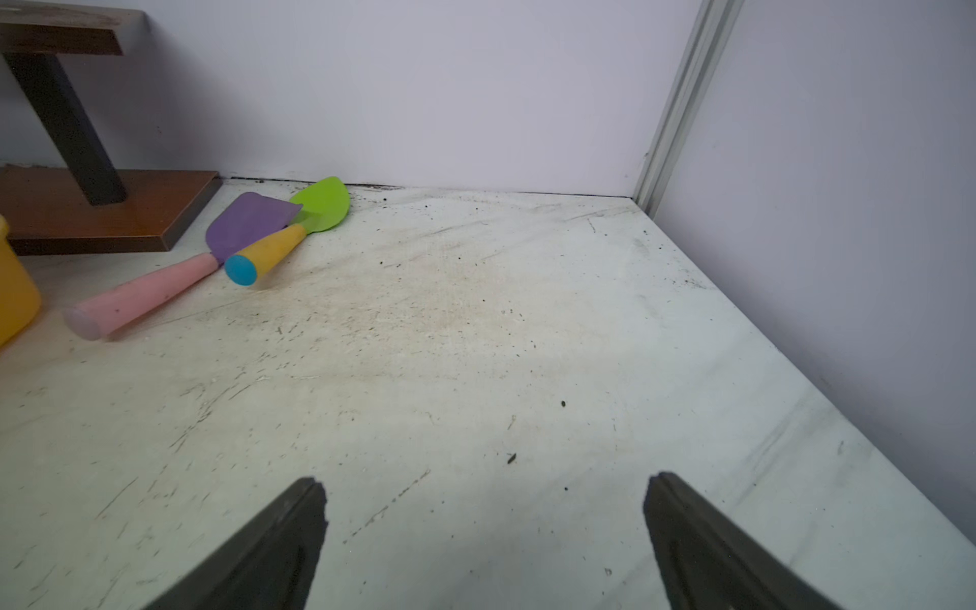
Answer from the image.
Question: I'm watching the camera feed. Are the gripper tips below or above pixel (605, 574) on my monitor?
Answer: above

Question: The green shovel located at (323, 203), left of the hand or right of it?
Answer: left

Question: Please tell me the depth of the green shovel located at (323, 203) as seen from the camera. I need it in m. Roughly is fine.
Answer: roughly 0.42m

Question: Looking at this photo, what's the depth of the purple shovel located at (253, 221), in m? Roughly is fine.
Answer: roughly 0.36m

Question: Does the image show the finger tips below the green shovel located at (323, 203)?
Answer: yes

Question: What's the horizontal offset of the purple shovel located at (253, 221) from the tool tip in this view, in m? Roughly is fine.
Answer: left: 0.24m

